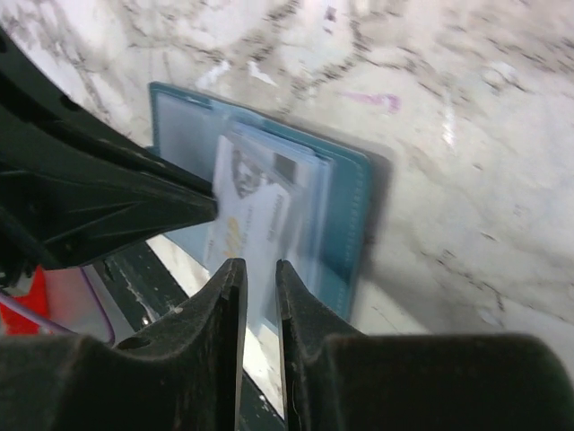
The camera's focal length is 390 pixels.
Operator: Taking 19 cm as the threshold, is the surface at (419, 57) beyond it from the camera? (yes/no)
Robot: no
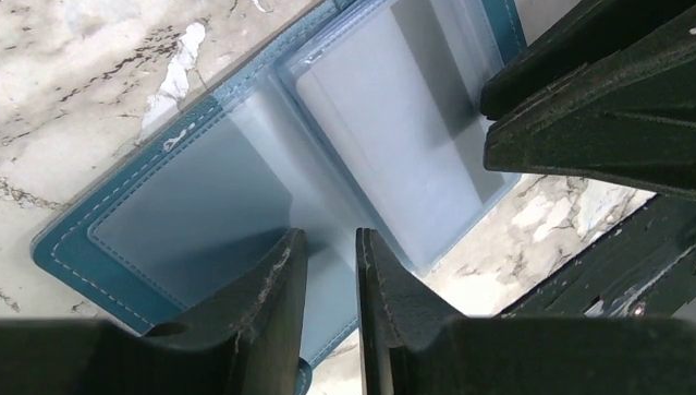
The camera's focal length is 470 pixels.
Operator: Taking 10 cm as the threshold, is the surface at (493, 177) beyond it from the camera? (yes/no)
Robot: yes
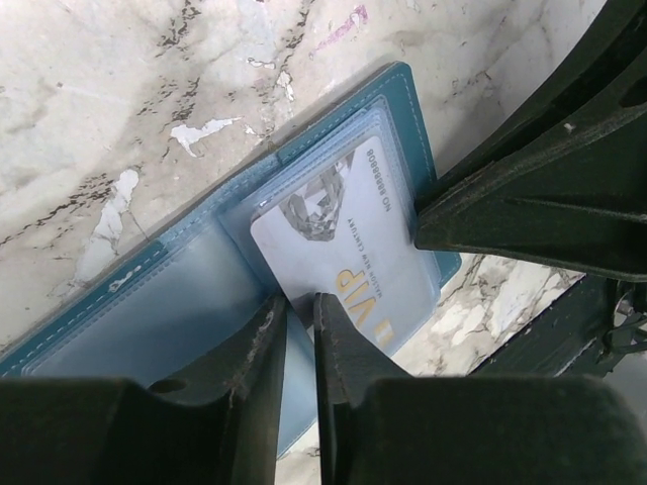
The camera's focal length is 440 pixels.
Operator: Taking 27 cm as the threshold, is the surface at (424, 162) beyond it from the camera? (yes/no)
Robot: no
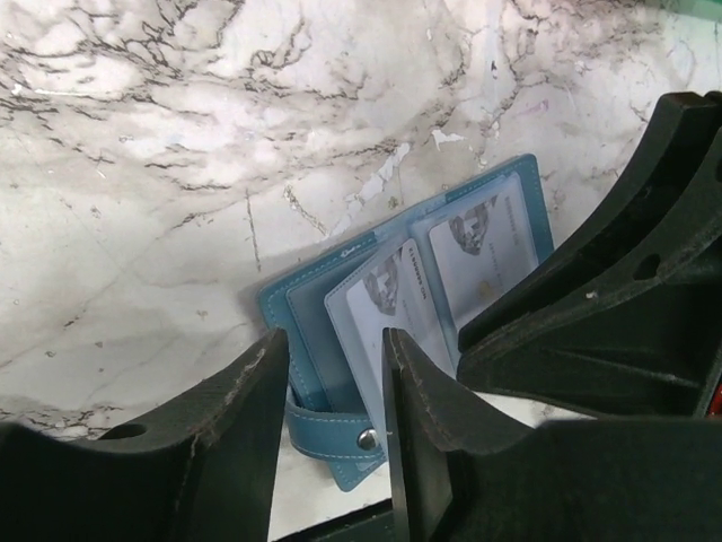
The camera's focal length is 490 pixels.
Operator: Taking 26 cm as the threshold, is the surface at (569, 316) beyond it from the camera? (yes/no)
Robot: no
